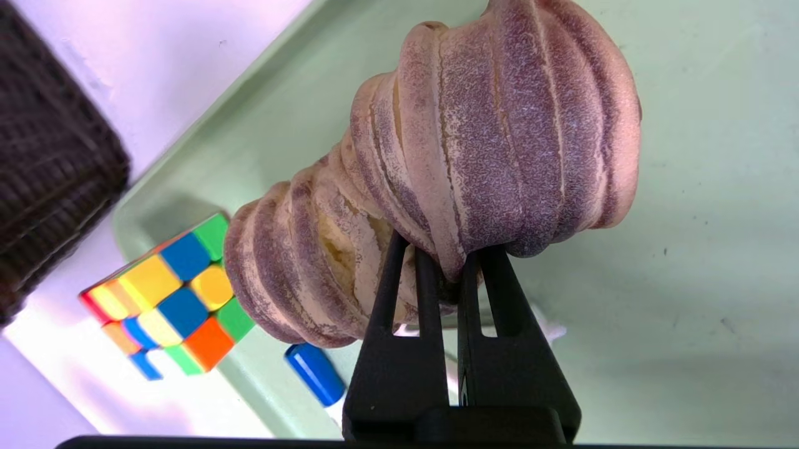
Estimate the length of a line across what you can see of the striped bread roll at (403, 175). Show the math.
Actual size ~ 11.9 cm
Opposite edges: (224, 256), (631, 73)
Size in the image = sqrt((631 - 224)**2 + (256 - 73)**2) = 446 px
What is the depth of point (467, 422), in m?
0.061
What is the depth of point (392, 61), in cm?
13.3
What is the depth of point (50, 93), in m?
0.193
